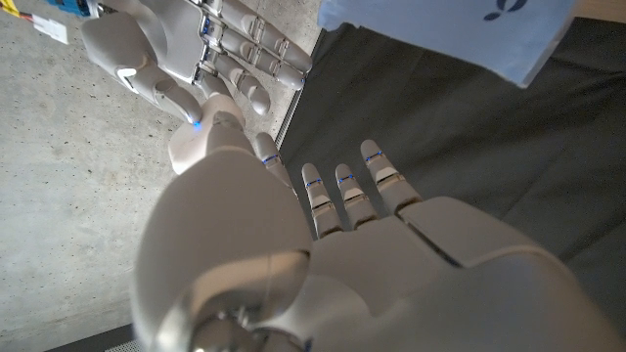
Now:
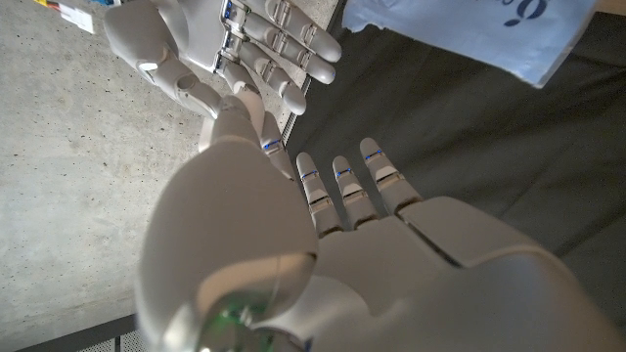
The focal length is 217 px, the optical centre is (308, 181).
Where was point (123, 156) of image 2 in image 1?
[109, 163]
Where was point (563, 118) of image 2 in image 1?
[554, 125]
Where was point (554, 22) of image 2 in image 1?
[537, 15]
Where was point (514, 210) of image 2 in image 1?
[507, 219]
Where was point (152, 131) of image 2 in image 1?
[139, 138]
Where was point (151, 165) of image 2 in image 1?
[138, 173]
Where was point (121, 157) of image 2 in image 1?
[107, 164]
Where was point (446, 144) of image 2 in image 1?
[437, 151]
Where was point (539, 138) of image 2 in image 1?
[530, 145]
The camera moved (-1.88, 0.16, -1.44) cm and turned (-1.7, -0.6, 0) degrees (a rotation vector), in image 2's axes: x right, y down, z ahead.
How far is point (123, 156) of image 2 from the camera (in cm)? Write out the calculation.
In image 1: (109, 163)
Lens distortion: small
Corrected for the turn = (109, 163) rotated by (1.7, 0.6, 0) degrees = (113, 157)
Disparity in x = 113 - 123 = -10 px
Pixels from centre = 113 - 308 = -195 px
Depth = (focal length * move right - pixels from centre * move ahead) / disparity = (217 * (-1.88) - (-195) * (-1.44)) / (-10) = (-407.96 - 280.8) / (-10) = -688.76 / (-10) = 68.9 cm
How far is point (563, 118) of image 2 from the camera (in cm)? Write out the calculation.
In image 1: (554, 125)
Lens distortion: small
Corrected for the turn = (554, 125) rotated by (1.7, 0.6, 0) degrees = (561, 117)
Disparity in x = 561 - 563 = -2 px, too small to triangulate
Estimated depth: about 33.8 cm
